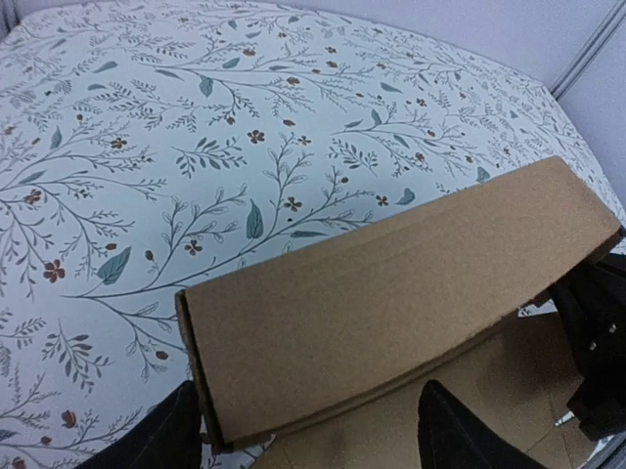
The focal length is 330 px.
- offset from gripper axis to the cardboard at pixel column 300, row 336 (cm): left by 0, then up by 2
